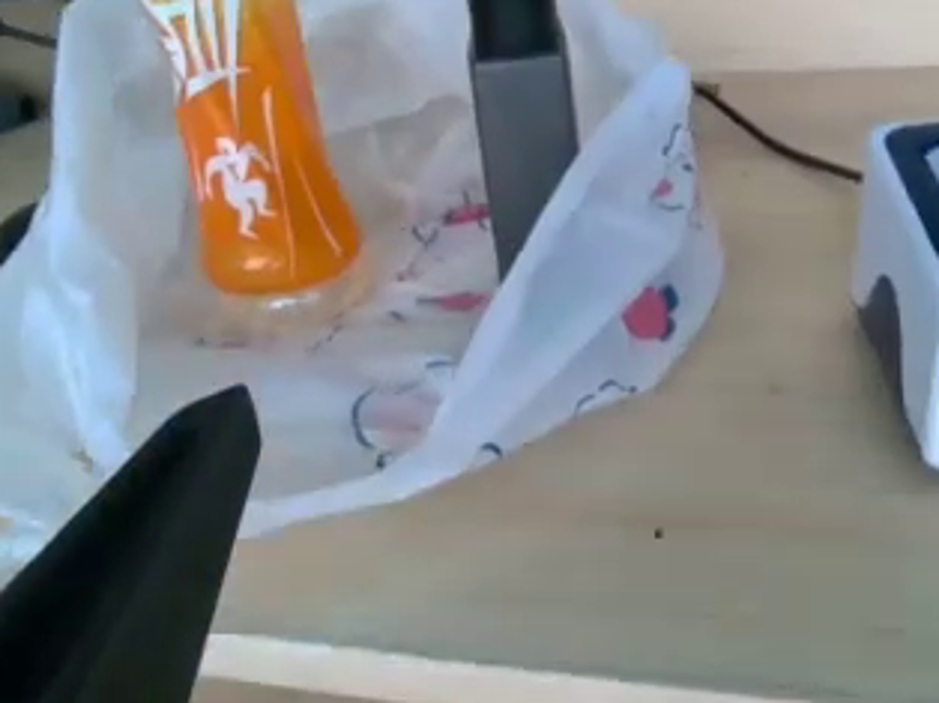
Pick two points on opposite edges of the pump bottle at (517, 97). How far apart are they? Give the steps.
Real size ≈ 3.5 cm
Endpoints: (473, 103), (568, 91)
Size in pixels = √((568 - 473)² + (103 - 91)²) = 96 px
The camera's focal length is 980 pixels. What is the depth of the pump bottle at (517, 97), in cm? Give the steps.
Depth = focal length · real size / size in pixels = 980 · 3.5 / 96 = 35.7 cm
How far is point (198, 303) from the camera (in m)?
0.414
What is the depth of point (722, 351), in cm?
37.4
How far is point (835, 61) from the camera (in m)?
0.627
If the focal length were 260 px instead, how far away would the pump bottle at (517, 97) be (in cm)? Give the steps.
Depth = focal length · real size / size in pixels = 260 · 3.5 / 96 = 9.5 cm
